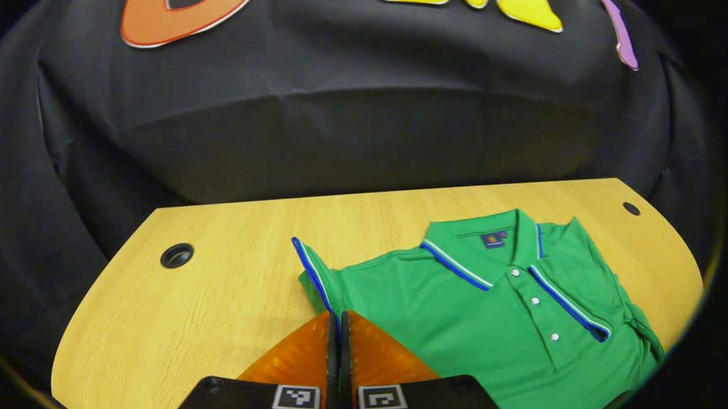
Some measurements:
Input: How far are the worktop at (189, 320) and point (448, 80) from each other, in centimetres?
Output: About 47 centimetres
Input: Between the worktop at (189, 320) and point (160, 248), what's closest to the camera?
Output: The worktop at (189, 320)
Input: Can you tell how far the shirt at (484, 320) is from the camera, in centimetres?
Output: About 20 centimetres
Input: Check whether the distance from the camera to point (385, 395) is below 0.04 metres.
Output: No
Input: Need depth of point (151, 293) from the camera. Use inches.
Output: About 9 inches
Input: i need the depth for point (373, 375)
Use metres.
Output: About 0.08 metres
